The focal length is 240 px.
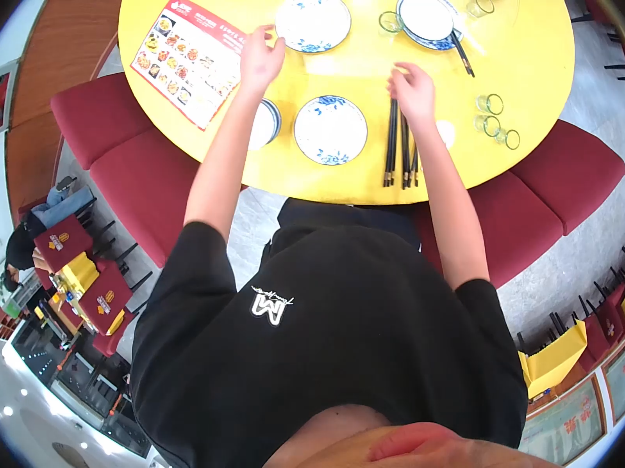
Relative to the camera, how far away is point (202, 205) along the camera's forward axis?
32.6 cm

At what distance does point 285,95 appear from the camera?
19.58 inches

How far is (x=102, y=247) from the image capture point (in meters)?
1.663

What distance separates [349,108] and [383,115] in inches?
3.31

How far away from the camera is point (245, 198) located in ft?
4.736

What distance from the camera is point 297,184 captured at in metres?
0.614

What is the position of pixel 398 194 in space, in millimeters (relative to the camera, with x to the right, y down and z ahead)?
(220, -100, 584)

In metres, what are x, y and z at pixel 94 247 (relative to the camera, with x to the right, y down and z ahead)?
(-2.073, 0.152, 1.564)

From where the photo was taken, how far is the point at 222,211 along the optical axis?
1.123 feet

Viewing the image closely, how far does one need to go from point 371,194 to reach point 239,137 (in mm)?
373

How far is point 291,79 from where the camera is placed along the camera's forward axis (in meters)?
0.473

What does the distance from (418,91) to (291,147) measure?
1.101 ft

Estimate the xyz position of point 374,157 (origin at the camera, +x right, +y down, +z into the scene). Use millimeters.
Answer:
(148, -182, 539)

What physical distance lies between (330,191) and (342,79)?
28.1cm

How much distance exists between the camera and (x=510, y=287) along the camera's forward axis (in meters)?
1.417

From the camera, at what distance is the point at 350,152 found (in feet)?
1.714

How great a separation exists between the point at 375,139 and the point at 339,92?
13.7cm
